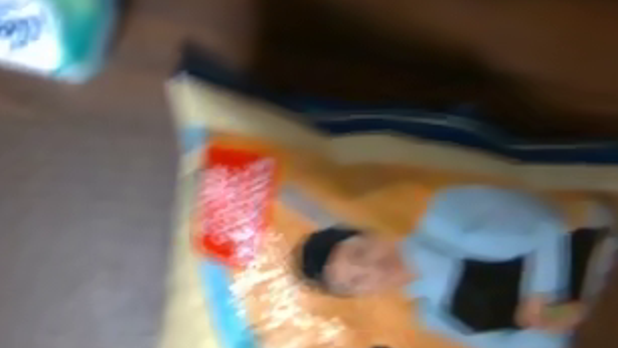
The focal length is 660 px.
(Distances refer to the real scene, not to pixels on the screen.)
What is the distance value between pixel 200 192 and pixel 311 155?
0.090 ft

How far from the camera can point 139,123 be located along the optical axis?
200mm

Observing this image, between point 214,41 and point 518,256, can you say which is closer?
point 518,256

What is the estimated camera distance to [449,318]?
0.16 meters

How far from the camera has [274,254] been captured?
15.4cm

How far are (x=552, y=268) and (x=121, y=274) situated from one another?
0.429 feet

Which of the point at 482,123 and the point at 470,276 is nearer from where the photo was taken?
the point at 470,276

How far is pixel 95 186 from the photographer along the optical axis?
20.4cm

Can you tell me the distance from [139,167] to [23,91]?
0.141 feet

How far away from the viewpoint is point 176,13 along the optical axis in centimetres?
19.1

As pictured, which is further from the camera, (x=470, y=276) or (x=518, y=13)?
(x=518, y=13)

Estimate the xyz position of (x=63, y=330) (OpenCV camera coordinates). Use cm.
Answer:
(-8.5, 5.4, 21.7)

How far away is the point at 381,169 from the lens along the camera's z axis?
0.519ft

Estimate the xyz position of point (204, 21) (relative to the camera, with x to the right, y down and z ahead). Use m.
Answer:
(-0.031, -0.045, 0.192)

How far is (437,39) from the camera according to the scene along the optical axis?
197mm

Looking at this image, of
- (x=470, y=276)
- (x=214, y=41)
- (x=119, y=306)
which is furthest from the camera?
(x=119, y=306)

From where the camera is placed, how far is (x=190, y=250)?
15.8cm

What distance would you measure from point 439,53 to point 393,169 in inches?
2.20

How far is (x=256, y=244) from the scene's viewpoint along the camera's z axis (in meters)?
0.15

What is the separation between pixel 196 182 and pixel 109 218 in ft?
0.22

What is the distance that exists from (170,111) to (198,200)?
5.4 centimetres

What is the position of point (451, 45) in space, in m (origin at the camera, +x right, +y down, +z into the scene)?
(0.042, -0.038, 0.198)

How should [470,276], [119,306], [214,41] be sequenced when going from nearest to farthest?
[470,276]
[214,41]
[119,306]
